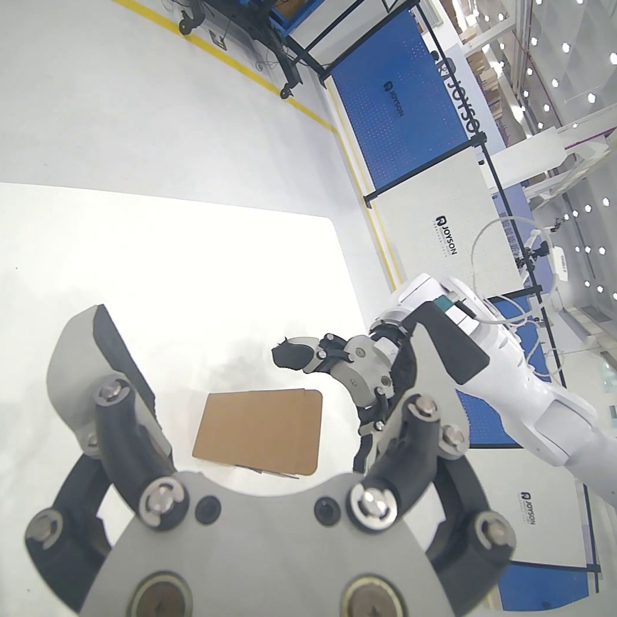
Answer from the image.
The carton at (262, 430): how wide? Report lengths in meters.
0.076
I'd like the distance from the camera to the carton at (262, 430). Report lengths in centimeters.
27.9
